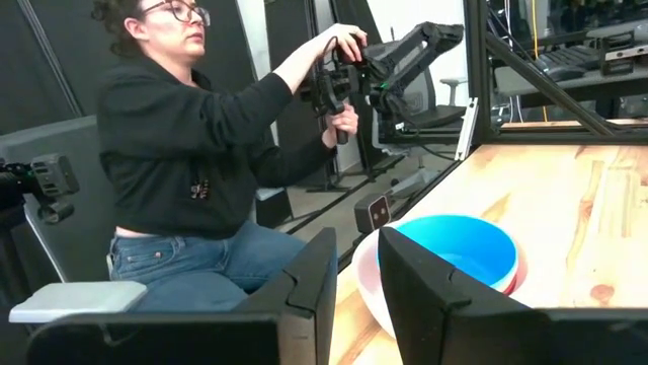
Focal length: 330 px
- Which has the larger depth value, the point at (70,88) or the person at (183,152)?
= point at (70,88)
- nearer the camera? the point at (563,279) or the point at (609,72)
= point at (563,279)
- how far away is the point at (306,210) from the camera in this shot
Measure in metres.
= 3.184
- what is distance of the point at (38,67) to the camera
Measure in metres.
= 1.272
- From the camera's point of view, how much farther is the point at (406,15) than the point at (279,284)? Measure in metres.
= 2.699
